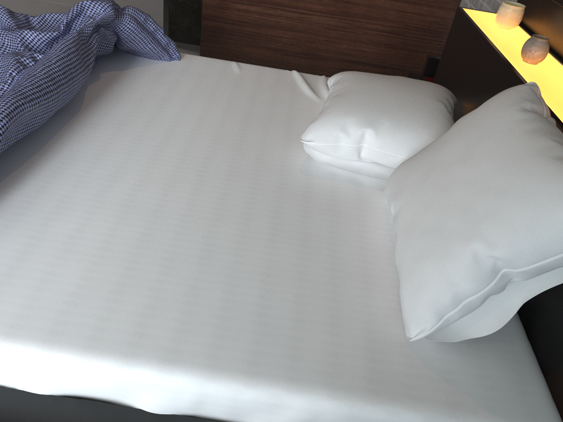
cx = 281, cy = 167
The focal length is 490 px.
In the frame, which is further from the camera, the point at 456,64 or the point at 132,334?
the point at 456,64

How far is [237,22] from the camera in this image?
300 cm

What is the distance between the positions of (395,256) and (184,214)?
1.64 ft

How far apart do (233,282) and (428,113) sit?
2.50 ft

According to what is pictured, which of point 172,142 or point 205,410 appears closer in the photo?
point 205,410

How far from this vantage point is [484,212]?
0.88 metres

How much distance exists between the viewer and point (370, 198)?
4.36 feet

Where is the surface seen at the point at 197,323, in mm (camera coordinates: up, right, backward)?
(-292, -157, -910)

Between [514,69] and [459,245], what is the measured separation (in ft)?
2.37

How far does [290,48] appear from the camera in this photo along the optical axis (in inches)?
121

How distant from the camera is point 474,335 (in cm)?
93

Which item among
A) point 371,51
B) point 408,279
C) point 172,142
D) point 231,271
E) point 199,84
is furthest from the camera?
point 371,51

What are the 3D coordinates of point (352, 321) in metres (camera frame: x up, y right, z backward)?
(-0.31, 0.14, -0.97)

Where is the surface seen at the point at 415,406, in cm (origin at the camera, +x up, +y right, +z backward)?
(-41, 23, -83)

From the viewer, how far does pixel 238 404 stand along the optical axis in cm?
84

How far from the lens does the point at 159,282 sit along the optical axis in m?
0.98

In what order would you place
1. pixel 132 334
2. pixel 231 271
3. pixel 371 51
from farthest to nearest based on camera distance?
pixel 371 51, pixel 231 271, pixel 132 334

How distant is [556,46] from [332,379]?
1.32m

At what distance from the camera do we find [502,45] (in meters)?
1.56

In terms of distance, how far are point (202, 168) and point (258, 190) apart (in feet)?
0.58

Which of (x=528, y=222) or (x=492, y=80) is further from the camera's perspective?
(x=492, y=80)

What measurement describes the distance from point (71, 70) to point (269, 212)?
2.30 ft

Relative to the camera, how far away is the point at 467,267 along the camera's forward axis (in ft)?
2.84
